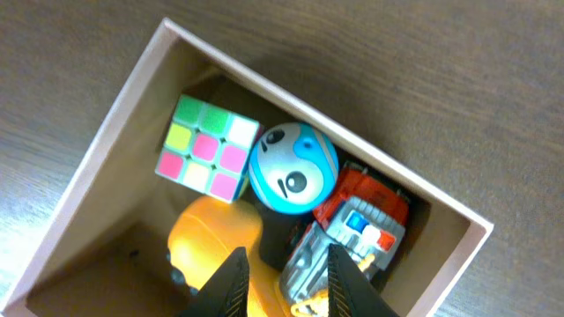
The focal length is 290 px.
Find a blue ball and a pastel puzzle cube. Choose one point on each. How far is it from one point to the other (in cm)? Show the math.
Blue ball: pixel (294, 163), depth ≈ 18.1 cm
Pastel puzzle cube: pixel (212, 136), depth ≈ 19.1 cm
Difference across the image ≈ 5.7 cm
Depth difference = 19.1 − 18.1 = 1.0 cm
Total distance = √(difference across the image² + depth difference²) = √(5.7² + 1.0²) = 5.8 cm
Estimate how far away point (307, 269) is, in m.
0.170
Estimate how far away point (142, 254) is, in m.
0.256
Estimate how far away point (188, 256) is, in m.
0.183
